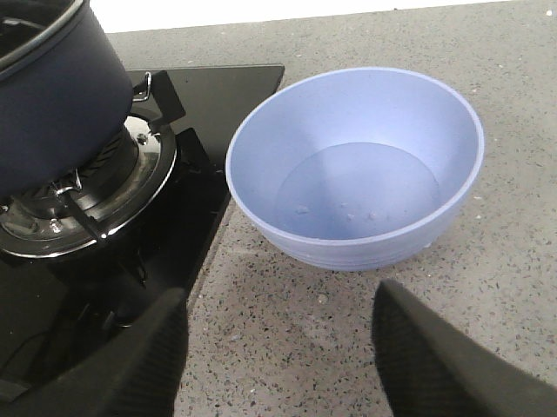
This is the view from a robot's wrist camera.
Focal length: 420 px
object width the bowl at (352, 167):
14.0 cm
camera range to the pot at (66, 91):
27.4 cm
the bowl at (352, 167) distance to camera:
31.9 cm
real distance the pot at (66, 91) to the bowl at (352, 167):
20.1 cm
